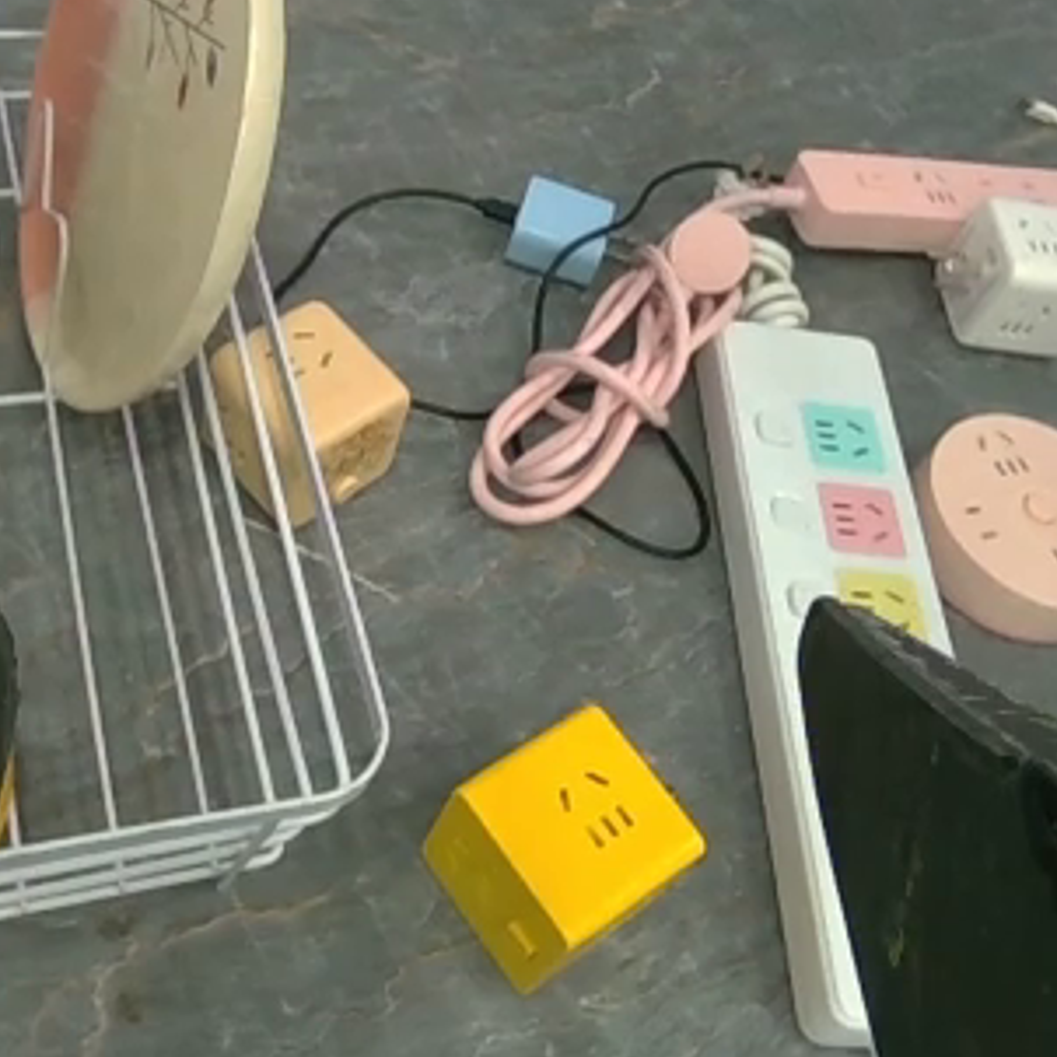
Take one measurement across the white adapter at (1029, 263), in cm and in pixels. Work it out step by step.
Actual size ~ 7.0 cm
Edge pixels: (1018, 350), (1038, 204)
Apparent size = sqrt((1038 - 1018)**2 + (350 - 204)**2) = 147 px
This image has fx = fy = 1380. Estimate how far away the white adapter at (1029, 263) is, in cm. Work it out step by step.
Depth = focal length * actual size / apparent size = 1380 * 7.0 / 147 = 65.7 cm
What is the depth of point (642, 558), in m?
0.56
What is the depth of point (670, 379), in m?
0.58
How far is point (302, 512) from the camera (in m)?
0.53
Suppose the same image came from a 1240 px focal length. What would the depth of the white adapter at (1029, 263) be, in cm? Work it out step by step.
Depth = focal length * actual size / apparent size = 1240 * 7.0 / 147 = 59.0 cm
